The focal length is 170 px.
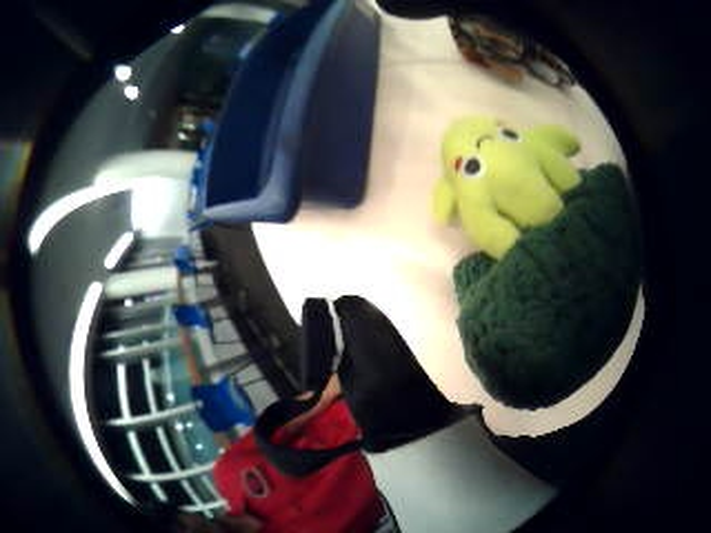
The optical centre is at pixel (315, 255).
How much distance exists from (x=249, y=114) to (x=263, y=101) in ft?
0.127

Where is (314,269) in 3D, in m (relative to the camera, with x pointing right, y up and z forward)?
(-0.003, -0.018, 0.221)

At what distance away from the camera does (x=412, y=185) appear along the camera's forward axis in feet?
0.414

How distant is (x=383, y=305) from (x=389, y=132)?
166 mm

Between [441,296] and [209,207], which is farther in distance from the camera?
[209,207]

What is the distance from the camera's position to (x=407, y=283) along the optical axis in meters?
0.138

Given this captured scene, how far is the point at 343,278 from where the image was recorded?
18.9cm

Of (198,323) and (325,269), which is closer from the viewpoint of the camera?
(325,269)

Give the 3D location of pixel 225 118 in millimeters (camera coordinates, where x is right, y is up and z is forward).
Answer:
(-144, 218, 206)

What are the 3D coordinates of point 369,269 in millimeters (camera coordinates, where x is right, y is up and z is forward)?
(52, -14, 164)

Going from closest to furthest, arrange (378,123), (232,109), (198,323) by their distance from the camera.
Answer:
(378,123)
(232,109)
(198,323)

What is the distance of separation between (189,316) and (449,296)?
227.5cm

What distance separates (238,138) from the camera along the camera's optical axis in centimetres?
22.8

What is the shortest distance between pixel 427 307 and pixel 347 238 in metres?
0.102

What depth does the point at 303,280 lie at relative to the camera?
239mm

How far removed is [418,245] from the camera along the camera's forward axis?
12.8 centimetres

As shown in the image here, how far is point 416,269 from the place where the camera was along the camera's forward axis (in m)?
0.131

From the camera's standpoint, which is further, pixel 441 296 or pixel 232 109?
pixel 232 109

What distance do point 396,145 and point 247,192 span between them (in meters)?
0.224

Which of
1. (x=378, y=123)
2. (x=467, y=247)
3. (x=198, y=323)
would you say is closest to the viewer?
(x=467, y=247)

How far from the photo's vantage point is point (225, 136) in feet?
0.709

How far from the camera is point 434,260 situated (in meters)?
0.120

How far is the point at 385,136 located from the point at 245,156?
214 millimetres
